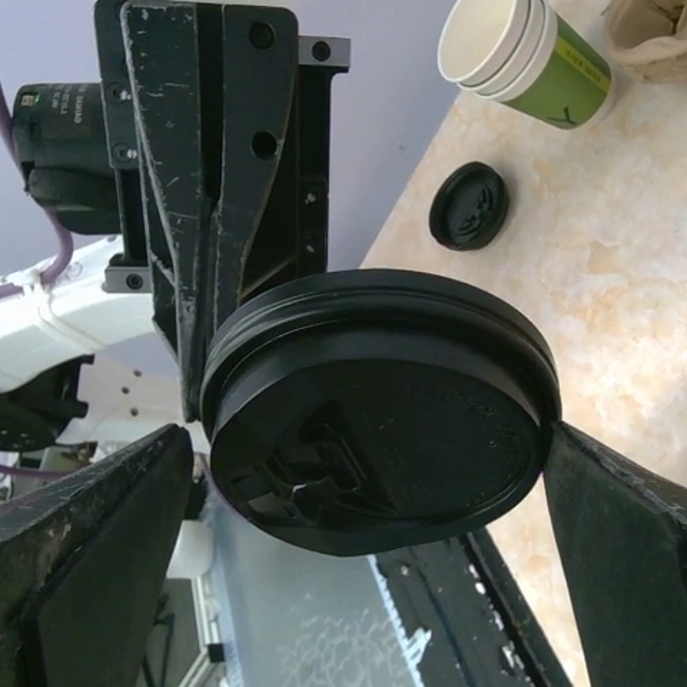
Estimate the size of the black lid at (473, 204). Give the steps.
Physical size ≈ 9.3 cm
Edge pixels: (442, 246), (496, 173)
Apparent size = √((496 - 442)² + (246 - 173)²) = 91 px
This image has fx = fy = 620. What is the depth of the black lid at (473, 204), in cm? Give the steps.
Depth = focal length × physical size / apparent size = 620 × 9.3 / 91 = 63.4 cm
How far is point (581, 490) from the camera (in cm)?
12.1
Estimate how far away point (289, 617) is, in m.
0.80
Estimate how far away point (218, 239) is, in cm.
17.2
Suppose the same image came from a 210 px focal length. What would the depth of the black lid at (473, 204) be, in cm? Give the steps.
Depth = focal length × physical size / apparent size = 210 × 9.3 / 91 = 21.5 cm
